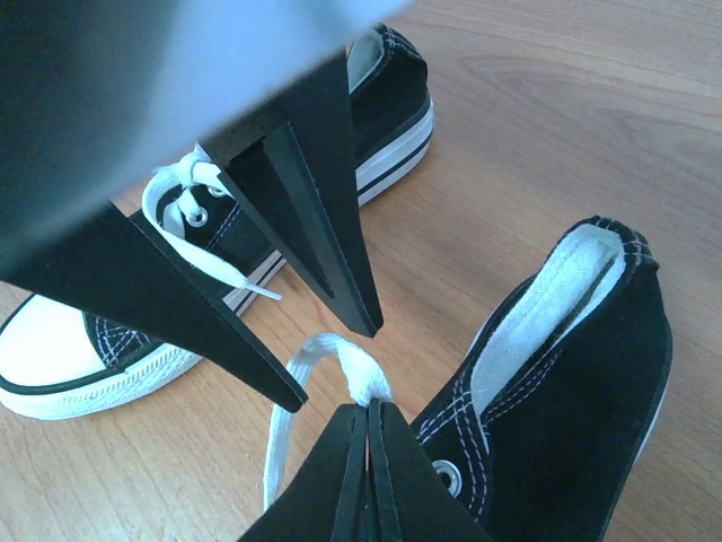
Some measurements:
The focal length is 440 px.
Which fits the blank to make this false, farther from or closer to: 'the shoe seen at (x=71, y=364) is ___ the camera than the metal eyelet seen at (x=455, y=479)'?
closer to
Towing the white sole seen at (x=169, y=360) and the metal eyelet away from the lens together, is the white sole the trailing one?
no
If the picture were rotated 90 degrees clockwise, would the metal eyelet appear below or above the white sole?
below
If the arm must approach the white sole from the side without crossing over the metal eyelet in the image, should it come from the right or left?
left
